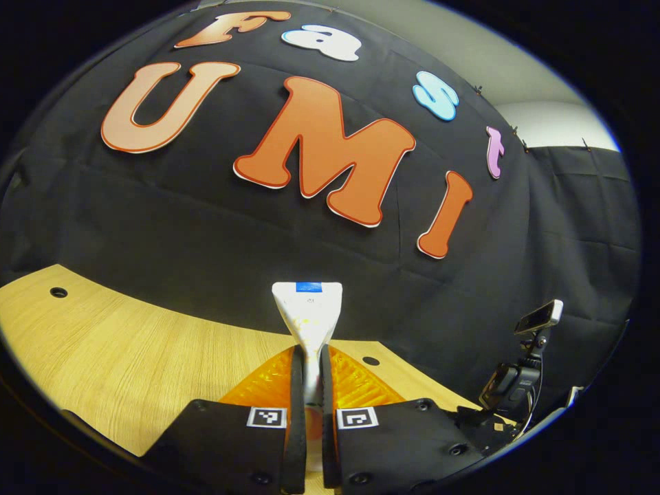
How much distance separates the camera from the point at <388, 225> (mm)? about 571 mm
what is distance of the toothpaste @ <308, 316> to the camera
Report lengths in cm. about 12.1 cm
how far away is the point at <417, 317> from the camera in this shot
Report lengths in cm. about 70.6 cm
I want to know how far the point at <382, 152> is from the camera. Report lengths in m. about 0.498 m
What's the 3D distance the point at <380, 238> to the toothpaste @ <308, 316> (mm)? about 480 mm
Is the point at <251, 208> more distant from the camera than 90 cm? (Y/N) N
